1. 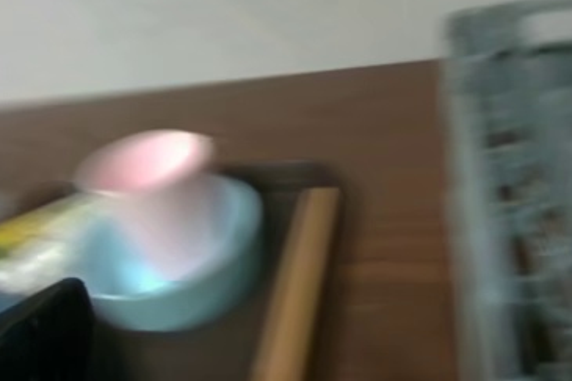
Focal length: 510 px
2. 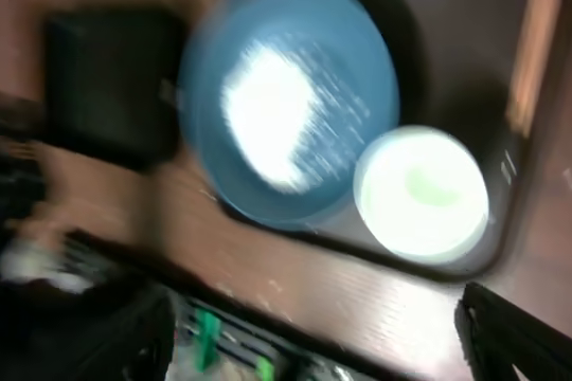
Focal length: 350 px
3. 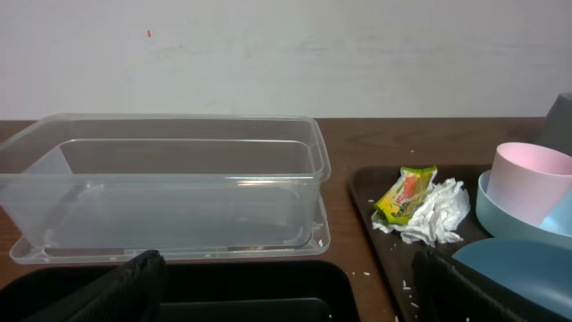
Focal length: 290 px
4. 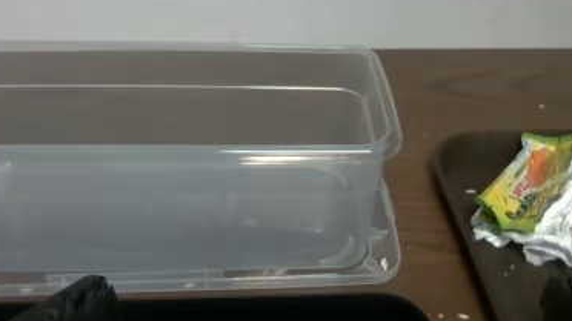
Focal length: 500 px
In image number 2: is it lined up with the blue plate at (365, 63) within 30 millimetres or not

nope

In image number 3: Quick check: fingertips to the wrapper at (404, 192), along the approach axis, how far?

Roughly 235 millimetres.

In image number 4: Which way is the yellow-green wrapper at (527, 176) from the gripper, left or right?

From what I can see, right.

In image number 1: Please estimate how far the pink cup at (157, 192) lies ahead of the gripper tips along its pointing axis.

184 millimetres in the pointing direction.

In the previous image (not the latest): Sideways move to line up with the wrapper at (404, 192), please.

About 145 millimetres to the right.

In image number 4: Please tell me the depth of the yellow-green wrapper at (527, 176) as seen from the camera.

Roughly 361 millimetres.

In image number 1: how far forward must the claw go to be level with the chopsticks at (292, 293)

The chopsticks at (292, 293): 180 millimetres.

